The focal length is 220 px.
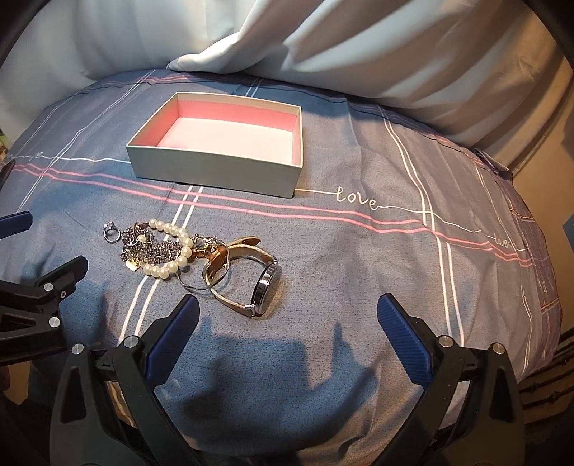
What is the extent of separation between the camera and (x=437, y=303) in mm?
193

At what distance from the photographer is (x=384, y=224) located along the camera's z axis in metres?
0.25

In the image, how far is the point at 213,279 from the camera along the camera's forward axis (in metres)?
0.18

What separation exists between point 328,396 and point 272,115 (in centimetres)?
35.3

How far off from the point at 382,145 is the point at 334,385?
375 millimetres

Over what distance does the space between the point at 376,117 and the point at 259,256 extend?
0.42 metres

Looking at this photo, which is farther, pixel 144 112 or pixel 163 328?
pixel 144 112

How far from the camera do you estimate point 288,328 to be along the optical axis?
16.2cm

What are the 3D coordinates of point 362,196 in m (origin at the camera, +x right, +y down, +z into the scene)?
(0.098, -0.045, 0.270)

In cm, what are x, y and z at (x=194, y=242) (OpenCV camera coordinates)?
(-8.2, 1.0, 18.6)

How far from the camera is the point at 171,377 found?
121 millimetres

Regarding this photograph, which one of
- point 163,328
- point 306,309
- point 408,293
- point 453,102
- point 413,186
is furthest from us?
point 453,102

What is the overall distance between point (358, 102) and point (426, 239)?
0.38 metres

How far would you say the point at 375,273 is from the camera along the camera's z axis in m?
0.21

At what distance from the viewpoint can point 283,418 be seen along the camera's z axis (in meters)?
0.12

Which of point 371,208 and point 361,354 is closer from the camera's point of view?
point 361,354

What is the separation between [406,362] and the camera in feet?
0.23
